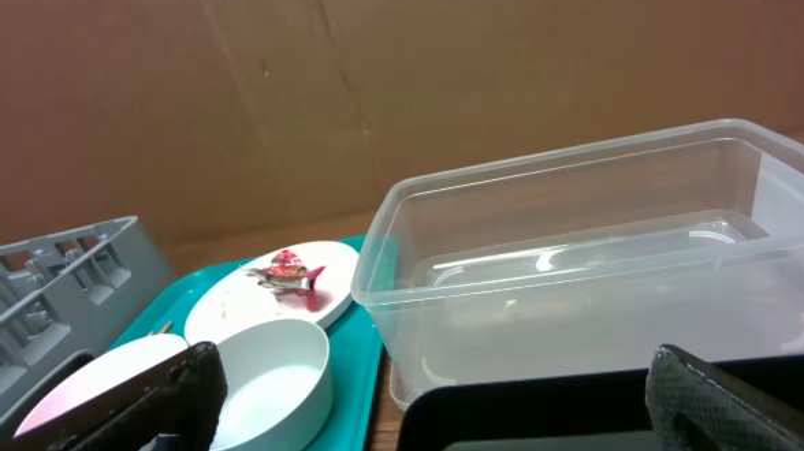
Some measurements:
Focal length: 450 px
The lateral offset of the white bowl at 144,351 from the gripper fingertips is 0.25 metres to the left.
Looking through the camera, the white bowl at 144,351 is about 0.38 metres away.
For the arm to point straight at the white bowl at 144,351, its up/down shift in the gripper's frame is 0.20 metres down.
